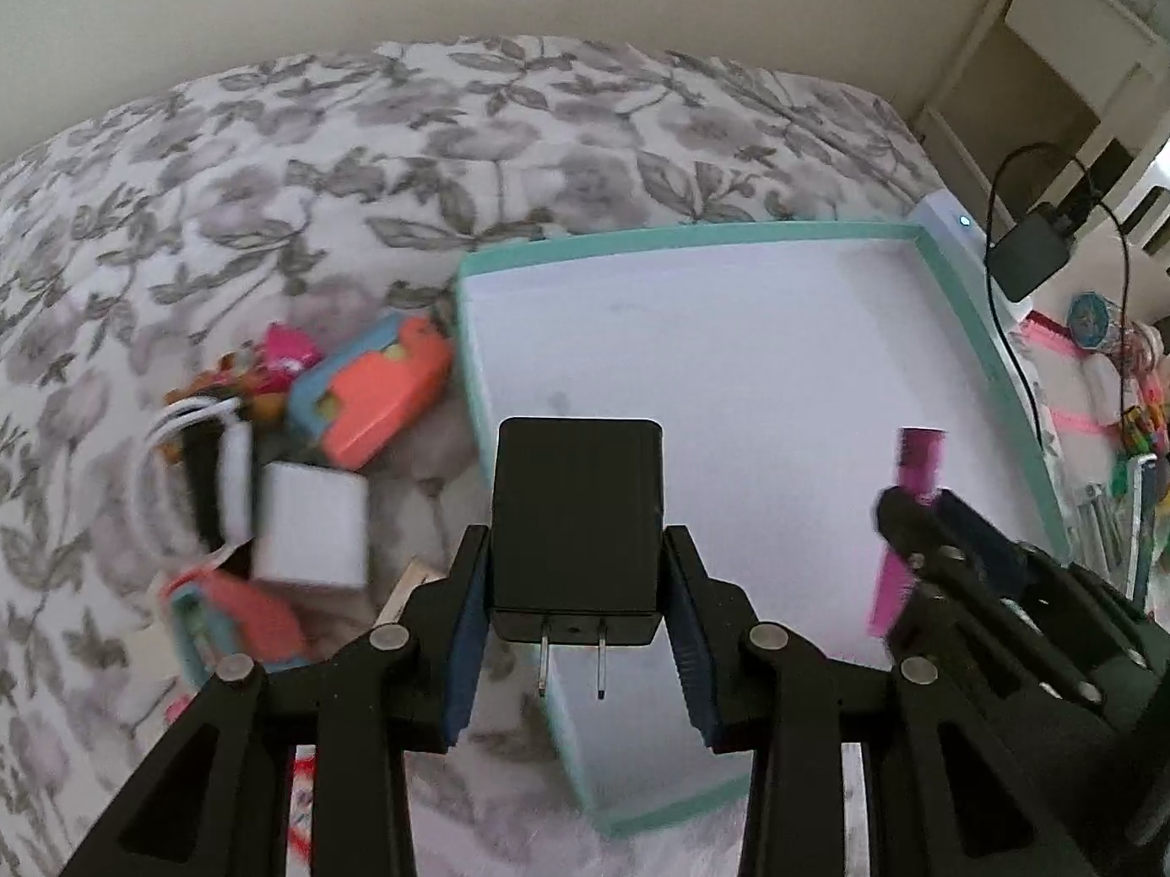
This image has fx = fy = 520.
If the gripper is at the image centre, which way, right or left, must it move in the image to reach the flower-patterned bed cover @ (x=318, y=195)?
left
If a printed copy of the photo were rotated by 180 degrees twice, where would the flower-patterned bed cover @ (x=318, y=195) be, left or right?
left
